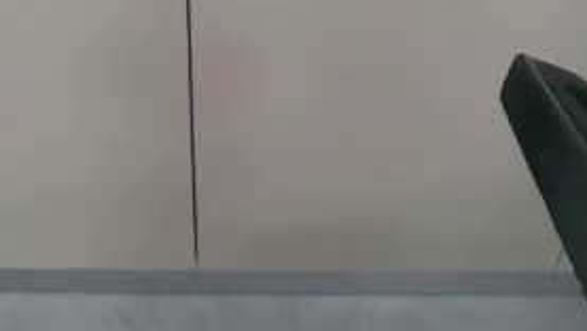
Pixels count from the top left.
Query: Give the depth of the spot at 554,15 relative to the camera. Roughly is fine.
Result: About 61cm.
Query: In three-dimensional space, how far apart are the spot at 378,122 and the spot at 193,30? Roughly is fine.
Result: About 20cm.
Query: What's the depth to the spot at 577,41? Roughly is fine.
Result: About 63cm.
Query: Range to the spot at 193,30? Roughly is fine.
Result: About 59cm.
